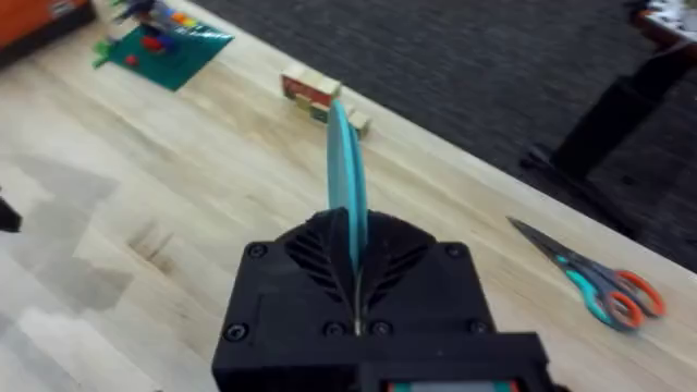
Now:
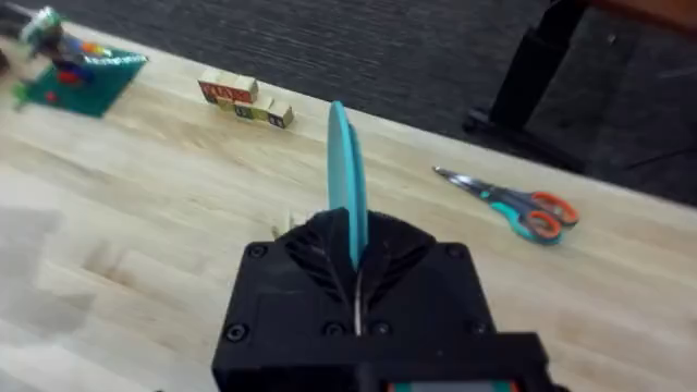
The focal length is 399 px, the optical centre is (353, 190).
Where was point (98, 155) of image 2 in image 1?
[164, 129]
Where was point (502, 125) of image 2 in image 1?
[563, 170]
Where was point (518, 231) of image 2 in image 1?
[593, 310]
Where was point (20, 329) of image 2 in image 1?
[56, 295]
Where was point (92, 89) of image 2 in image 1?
[172, 60]
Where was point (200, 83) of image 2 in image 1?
[283, 76]
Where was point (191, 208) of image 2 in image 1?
[246, 205]
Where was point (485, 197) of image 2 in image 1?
[561, 262]
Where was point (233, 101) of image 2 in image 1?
[311, 102]
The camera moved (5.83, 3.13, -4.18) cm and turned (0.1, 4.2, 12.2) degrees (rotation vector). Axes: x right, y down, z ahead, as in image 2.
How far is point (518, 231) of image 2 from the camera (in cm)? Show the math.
Match in image 1: (593, 310)
Lens distortion: small
Without the rotation = (593, 310) rotated by (-0.1, -4.2, -12.2) degrees = (574, 258)
Disparity in x = 574 - 518 = 56 px
Pixels from centre = 574 - 353 = 221 px
Depth = (focal length × move right - pixels from centre × move ahead) / disparity = (399 × 5.83 - 221 × (-4.18)) / 56 = (2326.17 - (-923.78)) / 56 = 3249.95 / 56 = 58.0 cm
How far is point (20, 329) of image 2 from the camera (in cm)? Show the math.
Match in image 1: (56, 295)
Lens distortion: small
Without the rotation = (56, 295) rotated by (-0.1, -4.2, -12.2) degrees = (39, 369)
Disparity in y = 369 - 329 = 40 px
Pixels from centre = 369 - 190 = 179 px
Depth = (focal length × move down - pixels from centre × move ahead) / disparity = (399 × 3.13 - 179 × (-4.18)) / 40 = (1248.87 - (-748.22)) / 40 = 1997.09 / 40 = 49.9 cm
